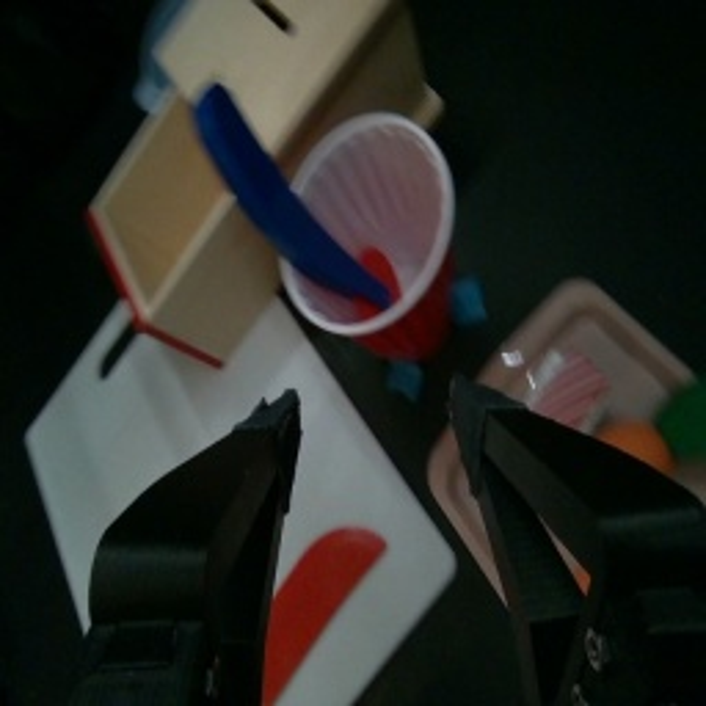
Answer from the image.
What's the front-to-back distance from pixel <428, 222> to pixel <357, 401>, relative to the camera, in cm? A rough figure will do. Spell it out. five centimetres
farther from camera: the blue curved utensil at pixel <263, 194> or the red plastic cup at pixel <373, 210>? the red plastic cup
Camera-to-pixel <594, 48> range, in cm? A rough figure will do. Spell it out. thirty-three centimetres
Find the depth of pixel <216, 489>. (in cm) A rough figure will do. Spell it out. nine centimetres
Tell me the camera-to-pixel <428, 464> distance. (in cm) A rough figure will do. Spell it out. twenty-nine centimetres
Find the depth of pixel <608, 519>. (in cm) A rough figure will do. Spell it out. seven centimetres
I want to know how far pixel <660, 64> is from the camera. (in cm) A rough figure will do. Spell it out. thirty centimetres
